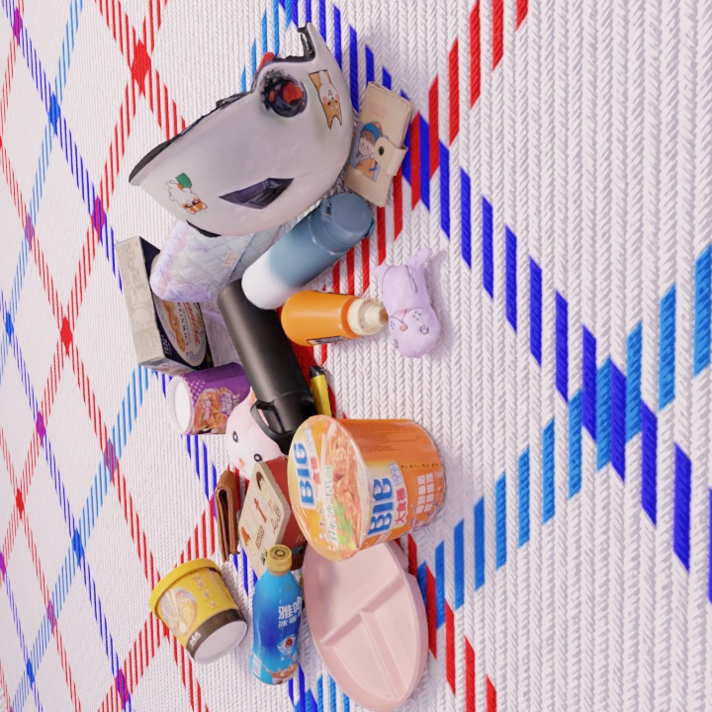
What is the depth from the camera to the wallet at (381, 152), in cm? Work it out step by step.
Edge pixels: (392, 91), (365, 199)
Real size parallel to the image plane ≈ 11.9 cm
Size in the image = √((392 - 365)² + (199 - 91)²) = 111 px
Focal length ≈ 910 px
Depth = focal length · real size / size in the image = 910 · 11.9 / 111 = 97.6 cm
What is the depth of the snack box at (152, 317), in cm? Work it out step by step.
Edge pixels: (142, 237), (172, 375)
Real size parallel to the image plane ≈ 20.3 cm
Size in the image = √((172 - 142)² + (375 - 237)²) = 141 px
Depth = focal length · real size / size in the image = 910 · 20.3 / 141 = 131.0 cm
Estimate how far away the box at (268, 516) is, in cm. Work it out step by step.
Edge pixels: (269, 460), (296, 569)
Real size parallel to the image plane ≈ 14.4 cm
Size in the image = √((296 - 269)² + (569 - 460)²) = 112 px
Depth = focal length · real size / size in the image = 910 · 14.4 / 112 = 117.0 cm
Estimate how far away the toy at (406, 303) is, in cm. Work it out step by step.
Edge pixels: (399, 264), (425, 355)
Real size parallel to the image plane ≈ 9.6 cm
Size in the image = √((425 - 399)² + (355 - 264)²) = 95 px
Depth = focal length · real size / size in the image = 910 · 9.6 / 95 = 92.0 cm
